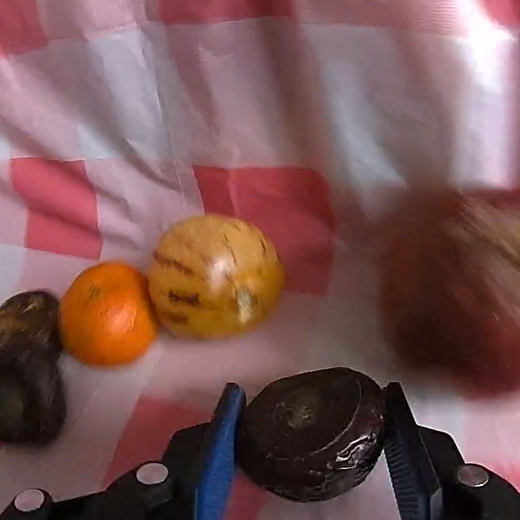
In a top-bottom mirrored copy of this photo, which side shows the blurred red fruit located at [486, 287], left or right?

right

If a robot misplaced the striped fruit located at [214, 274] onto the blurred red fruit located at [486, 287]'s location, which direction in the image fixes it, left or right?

left

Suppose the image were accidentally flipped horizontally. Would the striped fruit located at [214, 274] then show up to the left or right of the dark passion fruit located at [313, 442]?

right

